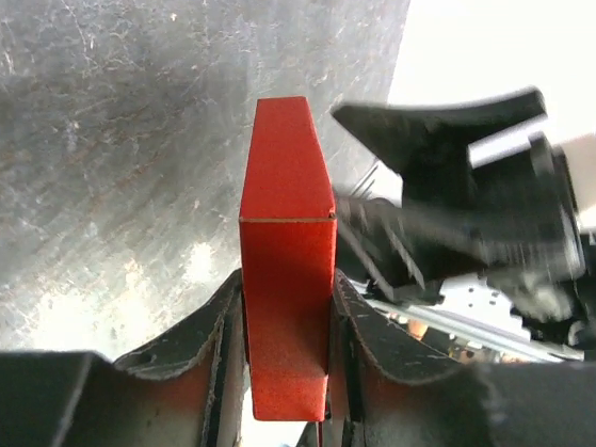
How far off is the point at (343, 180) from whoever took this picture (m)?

0.580 m or so.

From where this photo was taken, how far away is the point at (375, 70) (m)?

Somewhere near 0.557 m.

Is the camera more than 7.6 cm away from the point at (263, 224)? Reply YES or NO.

YES

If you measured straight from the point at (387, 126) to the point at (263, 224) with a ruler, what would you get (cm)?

About 18.0 cm.

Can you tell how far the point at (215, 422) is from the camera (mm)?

Close to 73 mm.

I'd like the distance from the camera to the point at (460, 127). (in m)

Its depth is about 0.255 m.

